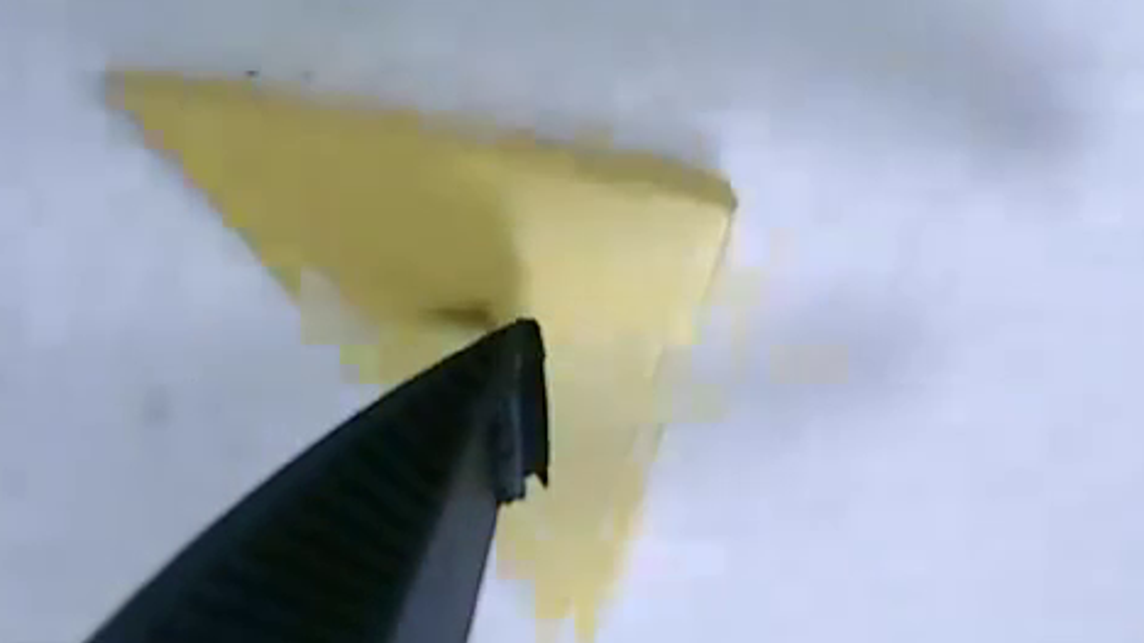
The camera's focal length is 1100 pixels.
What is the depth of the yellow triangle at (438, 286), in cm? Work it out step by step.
Actual size ~ 4.7 cm
Opposite edges: (344, 363), (615, 146)
Apparent size = sqrt((615 - 344)**2 + (363 - 146)**2) = 347 px
Distance from the camera = focal length * actual size / apparent size = 1100 * 4.7 / 347 = 14.9 cm
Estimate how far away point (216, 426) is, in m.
0.149
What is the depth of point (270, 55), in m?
0.129
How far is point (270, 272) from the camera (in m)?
0.140
